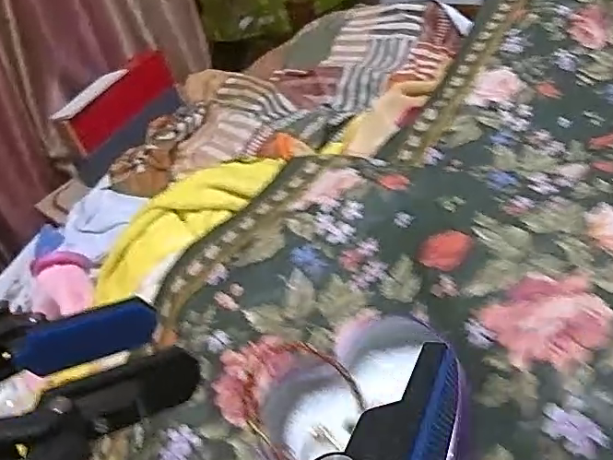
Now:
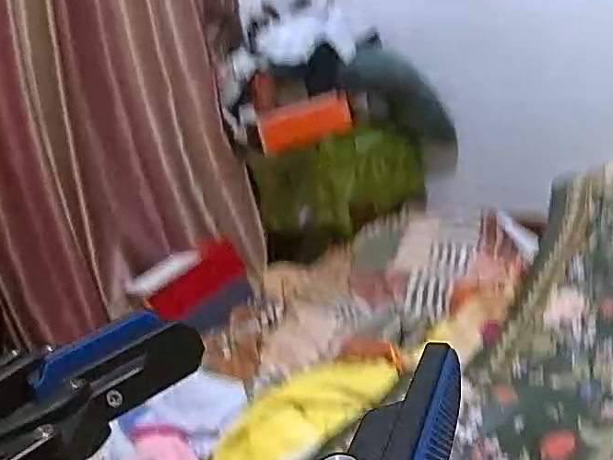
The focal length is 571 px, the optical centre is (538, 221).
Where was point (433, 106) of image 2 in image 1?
out of view
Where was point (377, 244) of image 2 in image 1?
[311, 41]
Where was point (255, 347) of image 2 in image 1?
[168, 158]
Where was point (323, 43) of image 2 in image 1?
out of view
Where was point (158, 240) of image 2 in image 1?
[95, 66]
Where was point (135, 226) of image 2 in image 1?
[73, 57]
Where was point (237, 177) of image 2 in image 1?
out of view
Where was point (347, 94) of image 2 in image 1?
out of view
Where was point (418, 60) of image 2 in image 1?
out of view
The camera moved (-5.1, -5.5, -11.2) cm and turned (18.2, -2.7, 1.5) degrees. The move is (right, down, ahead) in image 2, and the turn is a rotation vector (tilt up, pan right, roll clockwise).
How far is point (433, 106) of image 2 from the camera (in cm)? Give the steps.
Match in image 1: out of view, so can't triangulate
Depth ≈ 177.8 cm
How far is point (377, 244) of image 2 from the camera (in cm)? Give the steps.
Match in image 1: (311, 41)
Lens distortion: too large to triangulate
Depth ≈ 128.7 cm
